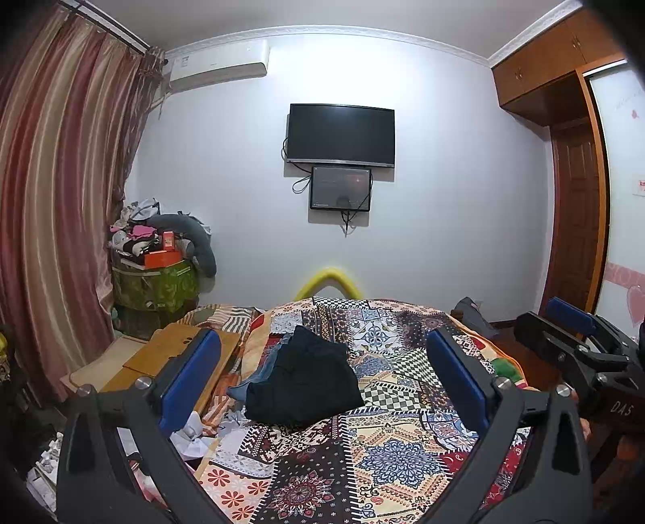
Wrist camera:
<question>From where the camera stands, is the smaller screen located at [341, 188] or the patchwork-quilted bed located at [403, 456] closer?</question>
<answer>The patchwork-quilted bed.</answer>
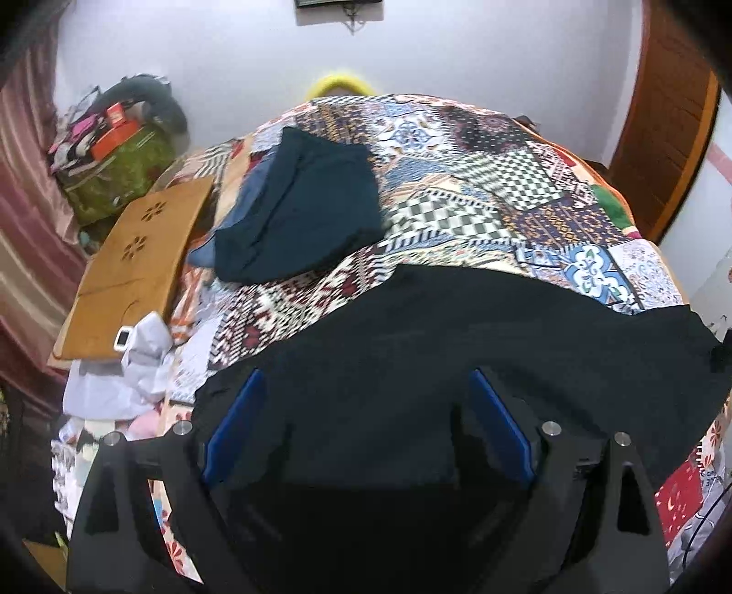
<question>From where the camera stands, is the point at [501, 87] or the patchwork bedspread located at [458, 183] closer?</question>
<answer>The patchwork bedspread located at [458, 183].</answer>
